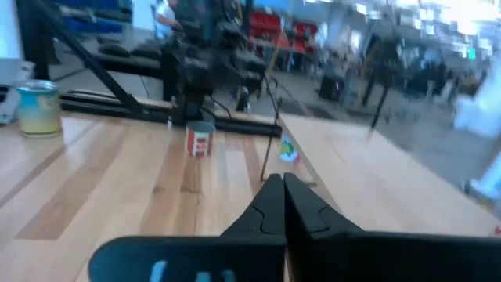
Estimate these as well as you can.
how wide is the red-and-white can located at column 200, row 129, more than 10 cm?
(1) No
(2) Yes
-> 1
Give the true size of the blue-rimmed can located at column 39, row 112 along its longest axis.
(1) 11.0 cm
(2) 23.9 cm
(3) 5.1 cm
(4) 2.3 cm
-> 1
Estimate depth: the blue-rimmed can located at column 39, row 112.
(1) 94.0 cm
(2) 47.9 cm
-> 2
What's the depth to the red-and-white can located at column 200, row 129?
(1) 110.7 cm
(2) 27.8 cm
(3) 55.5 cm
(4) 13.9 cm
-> 3
